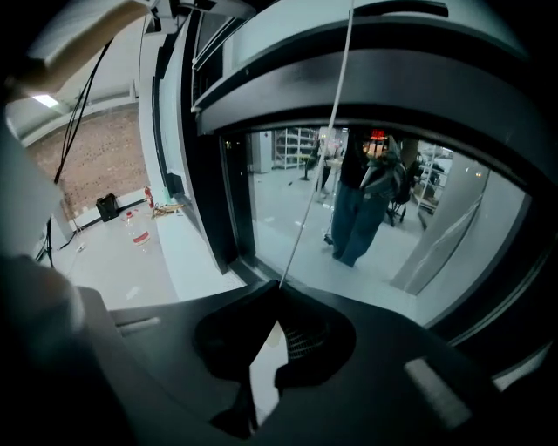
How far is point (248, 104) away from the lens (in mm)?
186

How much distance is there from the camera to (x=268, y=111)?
17.3 centimetres

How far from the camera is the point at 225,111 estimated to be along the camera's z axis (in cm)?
22.7

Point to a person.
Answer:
(362, 201)

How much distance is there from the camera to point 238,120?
21.9 centimetres

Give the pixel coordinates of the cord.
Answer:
(327, 142)

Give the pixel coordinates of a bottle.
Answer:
(140, 231)

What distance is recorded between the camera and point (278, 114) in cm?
17.5

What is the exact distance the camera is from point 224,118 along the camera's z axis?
0.24 meters

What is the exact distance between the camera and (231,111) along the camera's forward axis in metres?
0.21
